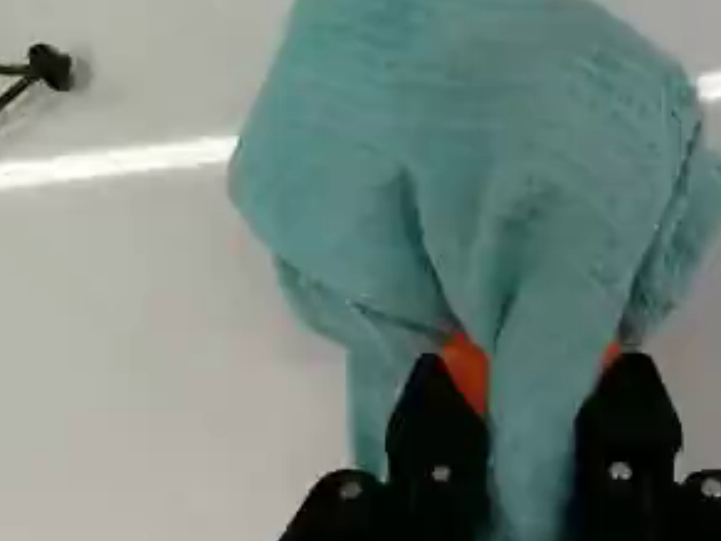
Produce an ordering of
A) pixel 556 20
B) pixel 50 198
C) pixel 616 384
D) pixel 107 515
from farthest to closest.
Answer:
pixel 50 198, pixel 107 515, pixel 556 20, pixel 616 384

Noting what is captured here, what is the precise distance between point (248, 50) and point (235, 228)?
72 mm

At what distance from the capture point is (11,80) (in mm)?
281

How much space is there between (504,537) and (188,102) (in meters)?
0.205

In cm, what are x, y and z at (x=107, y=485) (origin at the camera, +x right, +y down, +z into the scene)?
(-8.3, 7.3, 23.8)

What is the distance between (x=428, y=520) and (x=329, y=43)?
5.02 inches

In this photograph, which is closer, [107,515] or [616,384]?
[616,384]

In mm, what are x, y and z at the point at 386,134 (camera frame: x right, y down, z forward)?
(7, -36, 159)

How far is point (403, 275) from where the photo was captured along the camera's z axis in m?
0.161

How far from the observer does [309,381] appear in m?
0.221

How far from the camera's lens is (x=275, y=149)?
0.179 metres

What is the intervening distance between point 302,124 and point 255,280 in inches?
3.02

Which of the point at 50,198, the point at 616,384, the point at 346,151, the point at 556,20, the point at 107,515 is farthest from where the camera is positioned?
the point at 50,198

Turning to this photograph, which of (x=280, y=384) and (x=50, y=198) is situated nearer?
(x=280, y=384)

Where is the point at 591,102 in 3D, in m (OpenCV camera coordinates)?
(0.054, -0.040, 0.131)

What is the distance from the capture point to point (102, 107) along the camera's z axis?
0.265 meters

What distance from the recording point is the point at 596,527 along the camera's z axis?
105mm

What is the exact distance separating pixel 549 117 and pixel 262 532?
167mm

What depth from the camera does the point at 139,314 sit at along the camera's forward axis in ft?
0.805

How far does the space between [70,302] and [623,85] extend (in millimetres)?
214

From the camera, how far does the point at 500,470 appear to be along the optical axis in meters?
0.114

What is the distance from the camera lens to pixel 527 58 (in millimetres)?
142

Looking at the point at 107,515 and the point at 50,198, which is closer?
the point at 107,515
